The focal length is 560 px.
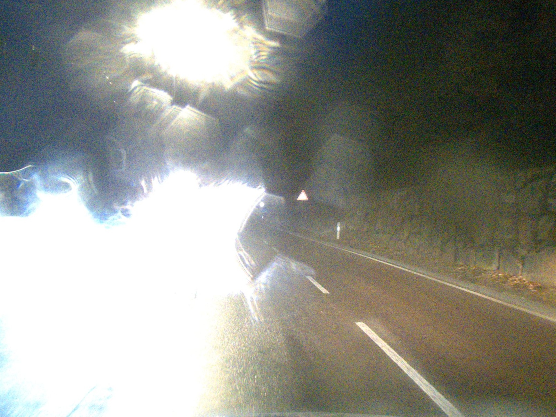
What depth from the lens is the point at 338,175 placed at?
4372 centimetres

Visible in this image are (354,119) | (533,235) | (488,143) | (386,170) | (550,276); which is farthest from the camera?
(354,119)

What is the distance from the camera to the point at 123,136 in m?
17.4

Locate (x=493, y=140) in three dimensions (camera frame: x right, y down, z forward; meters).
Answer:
(10.15, -3.07, 26.53)

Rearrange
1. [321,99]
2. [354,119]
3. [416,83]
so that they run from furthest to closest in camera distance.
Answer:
[321,99], [354,119], [416,83]

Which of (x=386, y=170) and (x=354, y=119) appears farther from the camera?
(x=354, y=119)

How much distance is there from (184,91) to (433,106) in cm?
1212

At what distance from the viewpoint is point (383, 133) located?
126 feet

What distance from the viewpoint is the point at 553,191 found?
38.1ft

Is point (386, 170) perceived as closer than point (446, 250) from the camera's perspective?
No

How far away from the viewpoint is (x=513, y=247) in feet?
42.5

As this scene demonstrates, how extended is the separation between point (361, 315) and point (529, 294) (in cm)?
364

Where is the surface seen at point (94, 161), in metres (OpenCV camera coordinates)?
(-5.57, -1.37, 16.99)

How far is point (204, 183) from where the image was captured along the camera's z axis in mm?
25180

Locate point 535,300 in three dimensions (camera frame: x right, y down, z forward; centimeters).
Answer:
(455, 155, 998)

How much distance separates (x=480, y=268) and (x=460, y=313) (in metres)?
5.45

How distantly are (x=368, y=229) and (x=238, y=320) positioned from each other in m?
18.3

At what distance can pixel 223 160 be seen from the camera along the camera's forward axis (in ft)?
83.0

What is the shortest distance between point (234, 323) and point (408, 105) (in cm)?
2539

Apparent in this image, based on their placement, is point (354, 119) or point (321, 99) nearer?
point (354, 119)

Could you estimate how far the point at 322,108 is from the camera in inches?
2415

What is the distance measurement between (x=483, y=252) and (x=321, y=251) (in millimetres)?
29443

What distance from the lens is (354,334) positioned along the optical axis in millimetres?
7523
